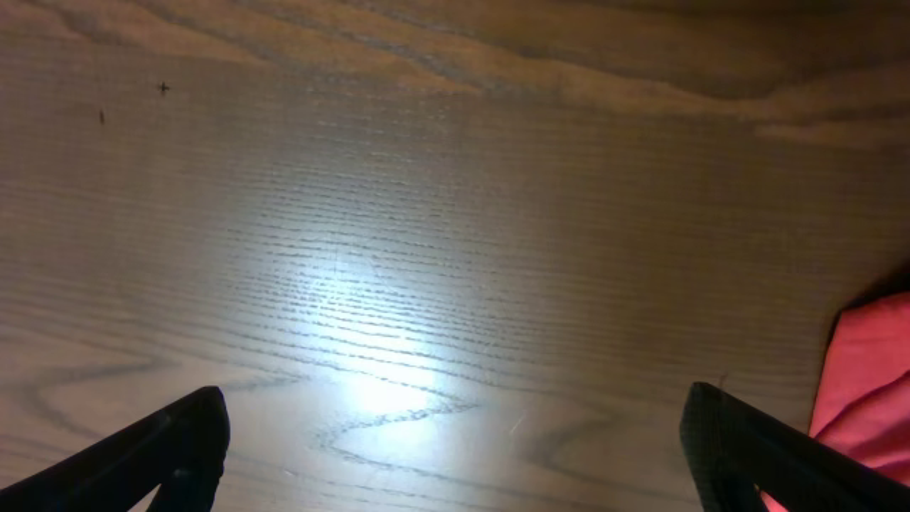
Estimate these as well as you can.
Q1. What is the current distance between the fingertips and the coral-red garment at (x=860, y=413)? Report lengths in millimetres.
A1. 306

